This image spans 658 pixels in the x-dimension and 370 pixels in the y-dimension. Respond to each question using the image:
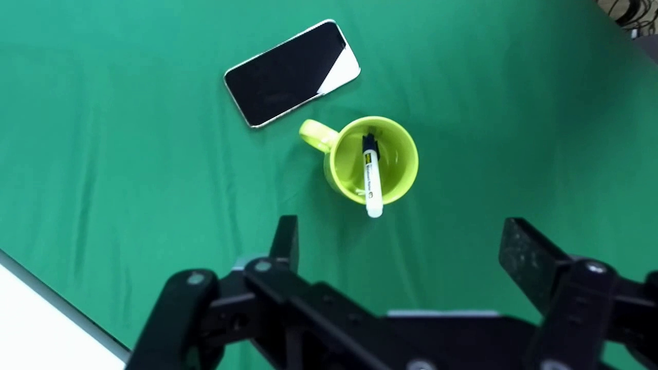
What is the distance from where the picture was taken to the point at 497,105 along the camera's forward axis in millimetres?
467

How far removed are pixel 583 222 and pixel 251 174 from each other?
0.422 meters

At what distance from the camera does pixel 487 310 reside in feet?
1.545

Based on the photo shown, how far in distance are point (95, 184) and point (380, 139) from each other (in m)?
0.322

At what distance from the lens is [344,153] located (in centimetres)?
44.5

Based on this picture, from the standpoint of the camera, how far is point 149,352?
0.082 metres

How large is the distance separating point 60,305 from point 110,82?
25.6cm

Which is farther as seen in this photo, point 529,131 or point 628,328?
point 529,131

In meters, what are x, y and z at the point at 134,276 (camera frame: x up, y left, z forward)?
(-0.102, 0.221, 0.427)

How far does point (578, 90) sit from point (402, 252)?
0.304 m

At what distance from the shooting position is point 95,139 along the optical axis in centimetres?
41.9

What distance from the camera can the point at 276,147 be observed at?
0.441 metres

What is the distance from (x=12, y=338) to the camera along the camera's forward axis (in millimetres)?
418

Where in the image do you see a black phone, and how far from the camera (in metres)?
[283, 71], 0.435 metres

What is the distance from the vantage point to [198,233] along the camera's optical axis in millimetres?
433

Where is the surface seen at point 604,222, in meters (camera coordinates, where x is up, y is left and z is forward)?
(-0.046, -0.351, 0.485)

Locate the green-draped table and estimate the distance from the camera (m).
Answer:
(129, 179), 0.424 m

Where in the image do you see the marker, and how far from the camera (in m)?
[373,179], 0.363 m

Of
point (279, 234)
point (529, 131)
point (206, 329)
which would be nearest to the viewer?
point (206, 329)

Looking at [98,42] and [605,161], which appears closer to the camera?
[98,42]

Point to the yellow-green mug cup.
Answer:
[399, 159]
